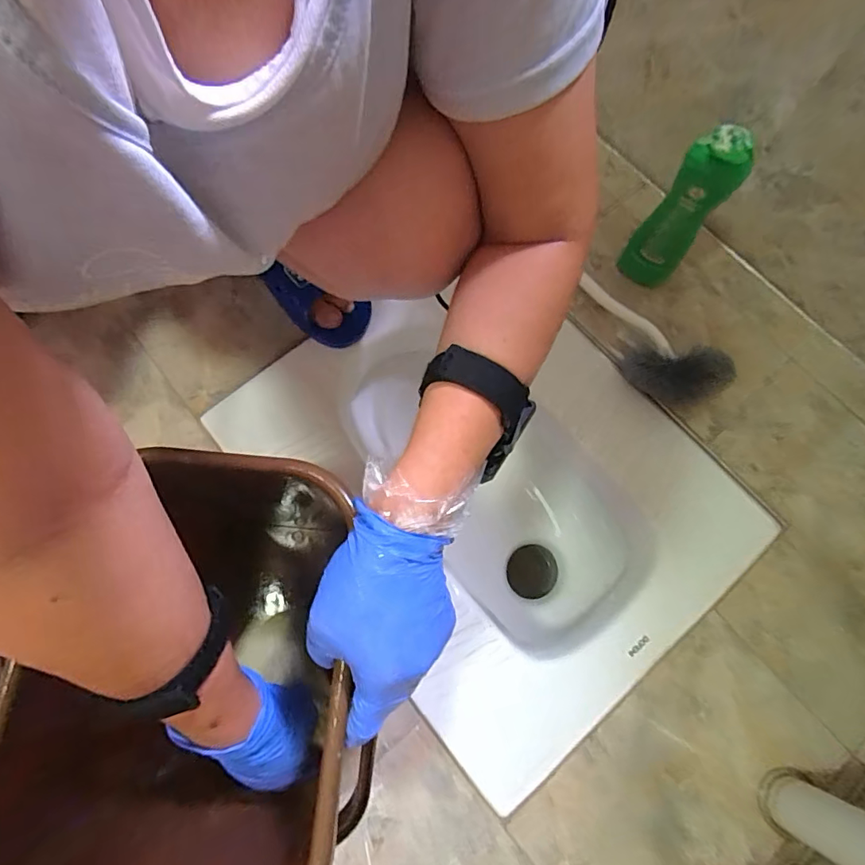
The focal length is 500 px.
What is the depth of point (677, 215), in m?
0.530
